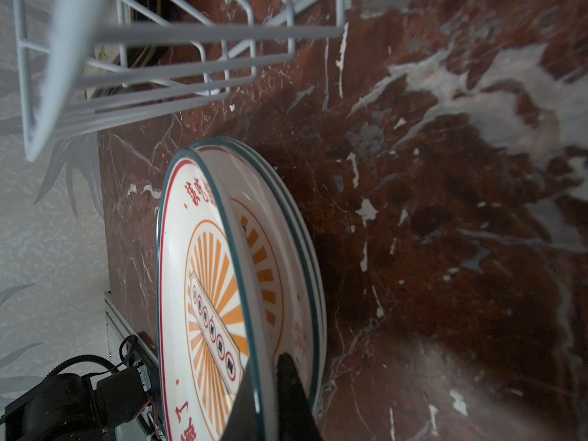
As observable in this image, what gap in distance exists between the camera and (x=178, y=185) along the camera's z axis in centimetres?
17.1

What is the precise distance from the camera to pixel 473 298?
4.06 inches

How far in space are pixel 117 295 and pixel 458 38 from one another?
24.23 inches

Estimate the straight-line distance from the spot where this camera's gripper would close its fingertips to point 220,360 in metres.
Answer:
0.08

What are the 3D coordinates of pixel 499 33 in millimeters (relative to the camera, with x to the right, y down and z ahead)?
(68, -59, 93)

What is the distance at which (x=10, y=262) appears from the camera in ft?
1.45

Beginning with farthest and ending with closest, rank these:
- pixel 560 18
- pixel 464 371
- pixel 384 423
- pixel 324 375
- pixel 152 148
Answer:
1. pixel 152 148
2. pixel 324 375
3. pixel 384 423
4. pixel 464 371
5. pixel 560 18

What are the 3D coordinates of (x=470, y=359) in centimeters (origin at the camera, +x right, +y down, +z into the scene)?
(6.8, 5.1, 10.5)

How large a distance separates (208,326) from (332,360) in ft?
0.28

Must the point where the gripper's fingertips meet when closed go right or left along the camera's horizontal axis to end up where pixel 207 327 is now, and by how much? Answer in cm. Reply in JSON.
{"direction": "left", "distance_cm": 5.0}

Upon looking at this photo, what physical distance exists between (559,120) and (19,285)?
763 millimetres

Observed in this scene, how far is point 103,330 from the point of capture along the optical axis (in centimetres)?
57.3

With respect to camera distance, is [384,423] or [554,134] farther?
[384,423]

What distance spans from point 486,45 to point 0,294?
76.2cm

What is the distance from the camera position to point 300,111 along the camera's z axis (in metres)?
0.15

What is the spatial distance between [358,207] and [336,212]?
0.01 m

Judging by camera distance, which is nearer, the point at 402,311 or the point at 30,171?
the point at 402,311

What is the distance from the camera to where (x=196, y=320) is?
0.606 feet

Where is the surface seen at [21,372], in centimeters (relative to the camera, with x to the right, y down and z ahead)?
(-58.1, 30.4, 46.3)

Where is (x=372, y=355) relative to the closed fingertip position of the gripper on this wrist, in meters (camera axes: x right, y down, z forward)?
(0.051, 0.013, 0.038)

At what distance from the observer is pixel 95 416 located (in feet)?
0.94

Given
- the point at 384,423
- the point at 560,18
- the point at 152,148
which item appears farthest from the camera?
the point at 152,148

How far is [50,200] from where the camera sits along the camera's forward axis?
481 mm

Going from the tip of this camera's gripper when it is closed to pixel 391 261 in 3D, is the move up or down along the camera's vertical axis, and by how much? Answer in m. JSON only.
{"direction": "up", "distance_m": 0.033}

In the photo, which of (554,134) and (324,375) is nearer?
(554,134)

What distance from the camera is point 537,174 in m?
0.09

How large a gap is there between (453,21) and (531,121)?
0.145 feet
